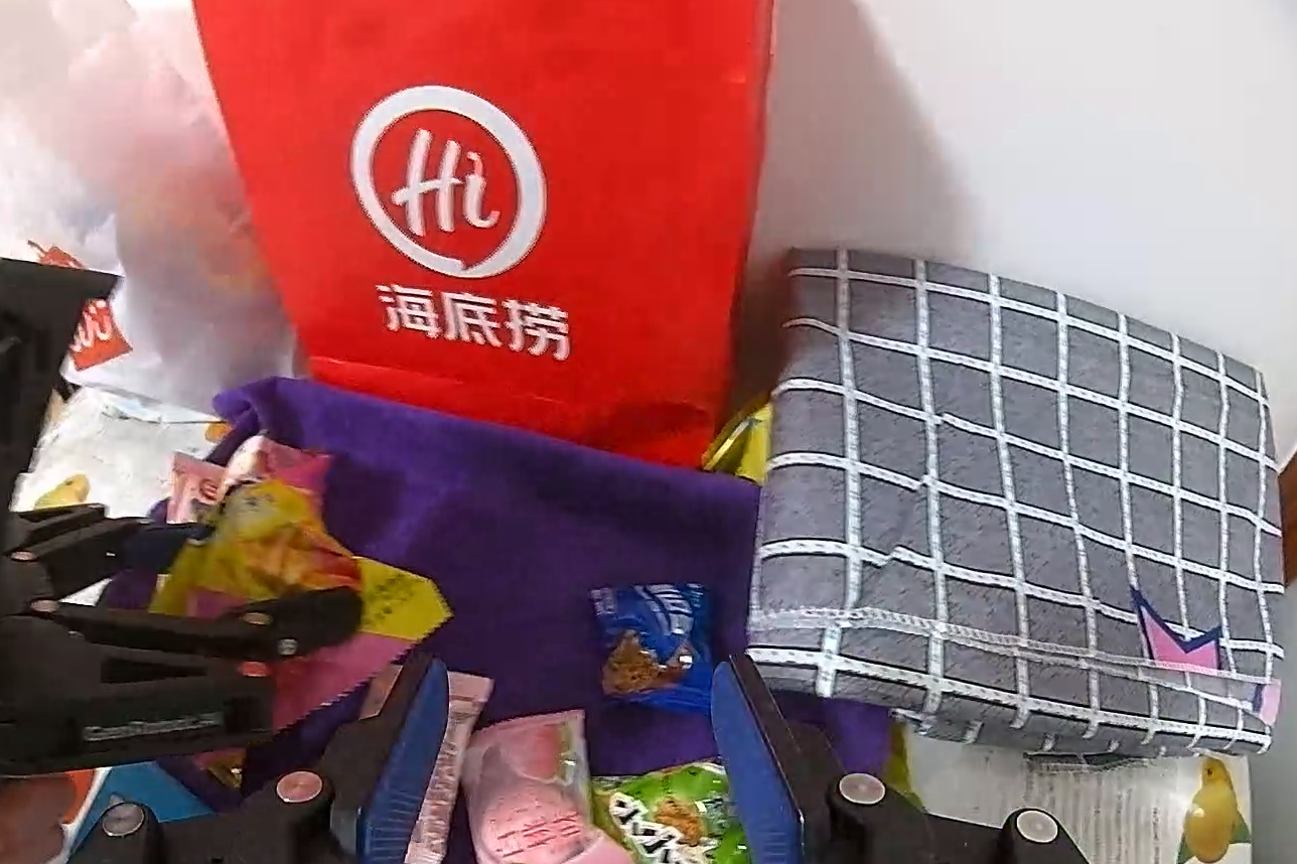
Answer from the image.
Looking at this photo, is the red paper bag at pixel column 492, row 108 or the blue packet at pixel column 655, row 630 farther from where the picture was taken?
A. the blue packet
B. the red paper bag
A
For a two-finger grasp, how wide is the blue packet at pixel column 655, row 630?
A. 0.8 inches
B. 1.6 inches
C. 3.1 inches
B
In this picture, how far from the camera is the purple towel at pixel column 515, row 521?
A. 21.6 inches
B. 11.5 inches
B
